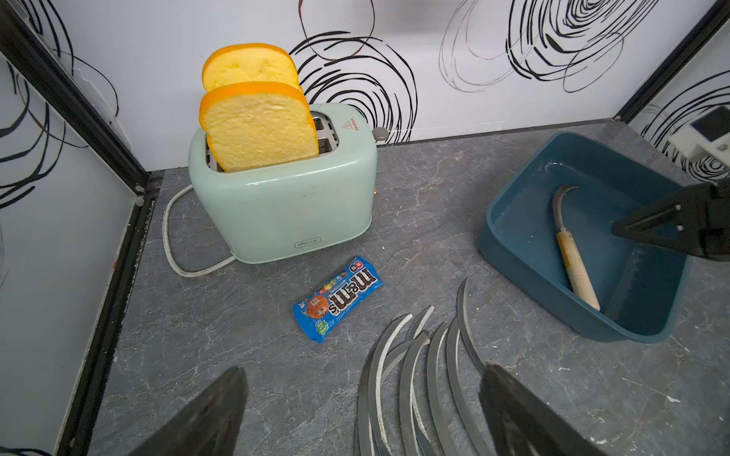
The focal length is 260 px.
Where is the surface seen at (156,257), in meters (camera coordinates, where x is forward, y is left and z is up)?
(0.394, 0.318, -0.040)

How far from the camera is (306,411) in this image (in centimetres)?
30.0

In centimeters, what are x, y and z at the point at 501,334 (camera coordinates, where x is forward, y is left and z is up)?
(36.0, -19.6, -13.9)

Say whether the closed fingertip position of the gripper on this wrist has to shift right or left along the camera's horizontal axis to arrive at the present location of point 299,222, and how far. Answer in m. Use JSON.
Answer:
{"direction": "left", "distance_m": 0.083}

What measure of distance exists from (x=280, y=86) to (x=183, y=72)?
0.31 metres

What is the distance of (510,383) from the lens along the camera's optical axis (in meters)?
0.08

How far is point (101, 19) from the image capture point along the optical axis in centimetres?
35.3

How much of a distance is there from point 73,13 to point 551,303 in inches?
29.59

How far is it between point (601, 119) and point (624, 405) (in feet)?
2.27

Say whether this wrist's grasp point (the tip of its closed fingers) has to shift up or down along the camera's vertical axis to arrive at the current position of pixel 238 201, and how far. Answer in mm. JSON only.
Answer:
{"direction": "up", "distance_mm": 79}

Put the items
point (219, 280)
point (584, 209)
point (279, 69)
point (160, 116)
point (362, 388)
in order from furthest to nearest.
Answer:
point (584, 209) → point (160, 116) → point (219, 280) → point (362, 388) → point (279, 69)

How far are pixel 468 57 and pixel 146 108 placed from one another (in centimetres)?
59.9

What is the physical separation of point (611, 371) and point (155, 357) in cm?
59.7

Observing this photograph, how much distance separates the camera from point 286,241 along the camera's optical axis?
0.36 metres

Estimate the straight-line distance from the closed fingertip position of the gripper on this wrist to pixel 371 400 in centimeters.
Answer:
25.3

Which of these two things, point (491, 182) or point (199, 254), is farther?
point (491, 182)

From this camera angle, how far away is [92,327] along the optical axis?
378 mm

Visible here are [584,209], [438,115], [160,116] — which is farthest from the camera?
[438,115]

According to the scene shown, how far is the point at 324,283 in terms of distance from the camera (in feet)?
1.27

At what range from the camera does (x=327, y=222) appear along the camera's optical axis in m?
0.35

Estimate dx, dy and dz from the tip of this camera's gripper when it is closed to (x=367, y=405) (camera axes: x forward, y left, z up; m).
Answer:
(0.208, -0.006, -0.145)

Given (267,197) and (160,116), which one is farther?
(160,116)

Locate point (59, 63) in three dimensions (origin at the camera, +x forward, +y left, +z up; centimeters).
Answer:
(36.7, 43.7, 22.5)

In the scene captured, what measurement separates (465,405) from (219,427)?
1.051 ft

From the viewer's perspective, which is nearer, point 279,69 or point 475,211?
point 279,69

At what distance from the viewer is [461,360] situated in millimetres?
340

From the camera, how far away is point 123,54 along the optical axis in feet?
1.27
